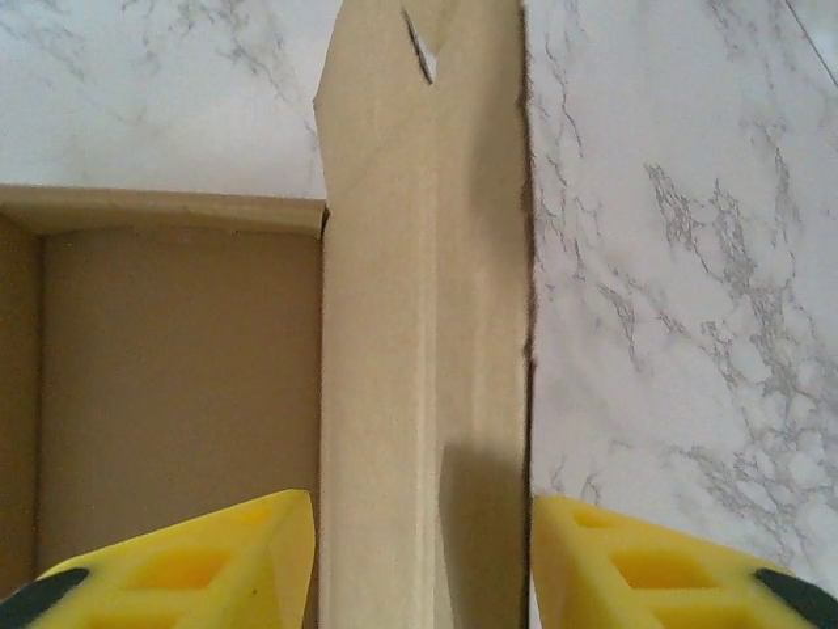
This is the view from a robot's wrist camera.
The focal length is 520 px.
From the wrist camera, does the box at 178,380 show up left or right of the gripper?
Left.
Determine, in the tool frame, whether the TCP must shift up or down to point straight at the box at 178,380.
Down.
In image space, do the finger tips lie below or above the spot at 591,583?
Above.
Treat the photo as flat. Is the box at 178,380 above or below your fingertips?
Above.
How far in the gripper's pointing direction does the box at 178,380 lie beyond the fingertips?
18.3 cm.
